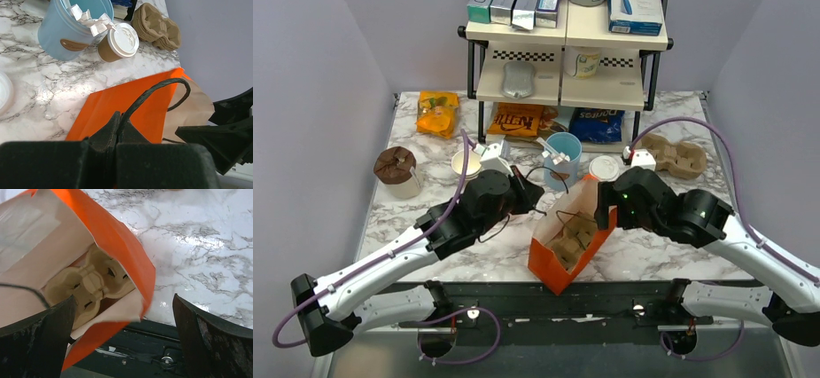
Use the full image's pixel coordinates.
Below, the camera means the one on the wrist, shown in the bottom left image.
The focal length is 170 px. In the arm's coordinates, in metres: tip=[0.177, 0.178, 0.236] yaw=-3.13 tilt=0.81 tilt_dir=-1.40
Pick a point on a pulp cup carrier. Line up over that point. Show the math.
Pulp cup carrier: pixel (93, 282)
Spot straight below the gripper: (145, 280)
Offset right in the image: about -0.089 m
Offset up in the image: about 0.002 m
Image right, in the arm's axes = (cos(yaw), sin(yaw)) = (cos(-3.13), sin(-3.13)) = (-1.000, -0.012)
Image up, in the arm's axes = (-sin(yaw), cos(yaw)) = (0.012, -1.000)
Move = offset right * image right + offset up * image up = -0.089 * (-1.000, -0.012) + 0.002 * (0.012, -1.000) = (0.089, -0.001) m
Goal = tip + move = (0.177, 0.178) + (0.089, -0.001) = (0.266, 0.177) m
Distance to move = sqrt(0.089^2 + (-0.001)^2) = 0.089 m
Lined up already (within 0.02 m)? 0.089 >= 0.02, so no
